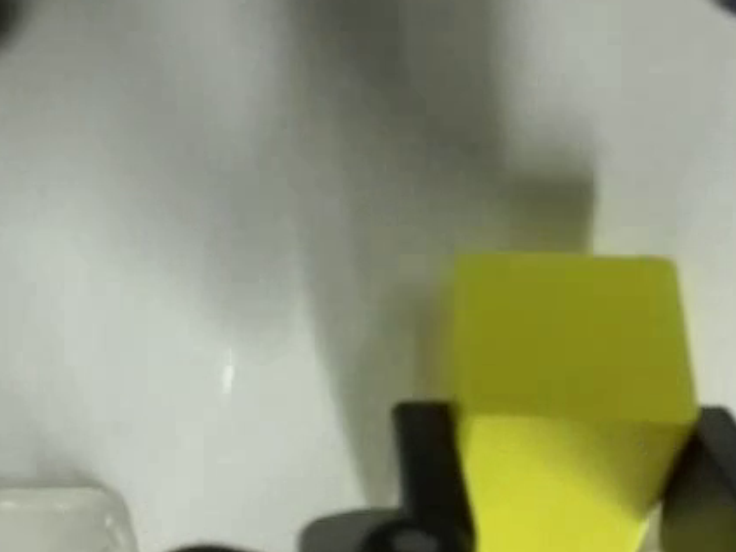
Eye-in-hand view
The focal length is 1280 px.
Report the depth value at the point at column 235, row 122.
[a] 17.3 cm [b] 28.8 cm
[a] 17.3 cm

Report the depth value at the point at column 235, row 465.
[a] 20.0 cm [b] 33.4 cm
[a] 20.0 cm

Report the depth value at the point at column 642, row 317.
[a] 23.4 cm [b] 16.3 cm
[b] 16.3 cm

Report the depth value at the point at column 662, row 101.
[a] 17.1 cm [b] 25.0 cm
[a] 17.1 cm

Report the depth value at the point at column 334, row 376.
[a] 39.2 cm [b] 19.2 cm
[b] 19.2 cm

